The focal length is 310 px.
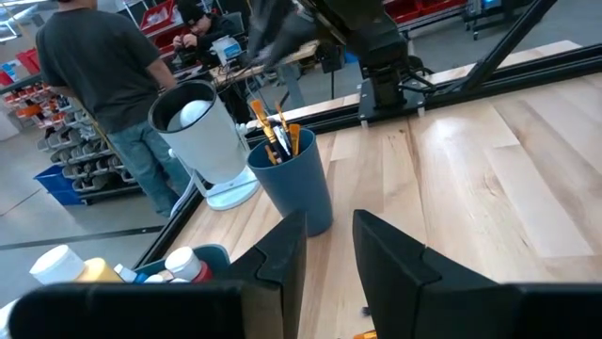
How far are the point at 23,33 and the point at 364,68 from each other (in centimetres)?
572.9

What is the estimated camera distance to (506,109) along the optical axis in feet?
1.585

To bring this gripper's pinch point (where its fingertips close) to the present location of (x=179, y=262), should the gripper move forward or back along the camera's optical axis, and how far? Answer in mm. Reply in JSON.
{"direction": "forward", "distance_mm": 170}

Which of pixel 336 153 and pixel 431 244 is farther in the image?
pixel 336 153

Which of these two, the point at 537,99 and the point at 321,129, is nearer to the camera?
the point at 537,99

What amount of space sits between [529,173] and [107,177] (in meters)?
3.262

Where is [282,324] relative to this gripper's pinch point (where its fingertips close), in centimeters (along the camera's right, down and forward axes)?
(-1.4, 1.2, -4.8)

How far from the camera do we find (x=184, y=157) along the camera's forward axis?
1.556 feet

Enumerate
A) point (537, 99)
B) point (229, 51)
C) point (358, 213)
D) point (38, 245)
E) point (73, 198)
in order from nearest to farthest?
point (358, 213) < point (537, 99) < point (229, 51) < point (38, 245) < point (73, 198)

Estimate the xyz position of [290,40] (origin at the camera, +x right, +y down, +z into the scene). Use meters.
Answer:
(-0.014, -0.135, 0.313)

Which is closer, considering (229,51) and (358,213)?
(358,213)

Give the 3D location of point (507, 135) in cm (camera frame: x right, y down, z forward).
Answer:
(29.2, -5.3, 43.2)

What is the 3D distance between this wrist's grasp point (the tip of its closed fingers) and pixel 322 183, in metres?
0.258

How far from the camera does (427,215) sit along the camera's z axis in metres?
0.360

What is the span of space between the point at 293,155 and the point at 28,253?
3.355 m

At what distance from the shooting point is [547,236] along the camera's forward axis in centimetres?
28.6

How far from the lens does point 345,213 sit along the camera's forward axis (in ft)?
1.354

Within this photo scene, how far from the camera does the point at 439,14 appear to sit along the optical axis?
378.0cm

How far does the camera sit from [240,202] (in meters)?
0.524

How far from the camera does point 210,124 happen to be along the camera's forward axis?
1.447 feet

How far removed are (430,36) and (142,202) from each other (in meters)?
3.849

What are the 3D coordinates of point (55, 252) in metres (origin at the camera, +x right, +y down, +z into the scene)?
(-0.194, 0.063, 0.234)

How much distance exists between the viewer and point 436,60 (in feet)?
10.165

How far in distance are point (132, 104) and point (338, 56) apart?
127.6cm

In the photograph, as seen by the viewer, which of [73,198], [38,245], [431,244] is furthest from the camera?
[73,198]

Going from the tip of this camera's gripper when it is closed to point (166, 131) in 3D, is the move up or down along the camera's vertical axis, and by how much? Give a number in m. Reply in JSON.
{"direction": "up", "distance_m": 0.077}

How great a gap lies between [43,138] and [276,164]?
3346 mm
